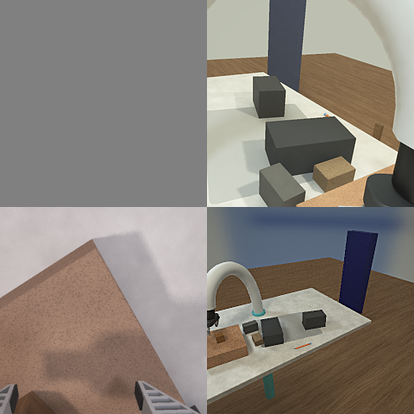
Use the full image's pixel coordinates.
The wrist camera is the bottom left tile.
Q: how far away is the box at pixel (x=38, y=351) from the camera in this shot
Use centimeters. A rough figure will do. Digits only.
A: 17
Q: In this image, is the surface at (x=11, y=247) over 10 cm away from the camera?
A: Yes
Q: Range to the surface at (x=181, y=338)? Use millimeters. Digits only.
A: 249
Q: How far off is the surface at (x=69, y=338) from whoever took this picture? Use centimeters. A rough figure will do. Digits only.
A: 17
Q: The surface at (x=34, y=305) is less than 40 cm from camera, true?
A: Yes
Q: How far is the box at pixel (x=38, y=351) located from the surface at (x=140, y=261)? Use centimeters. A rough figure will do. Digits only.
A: 11
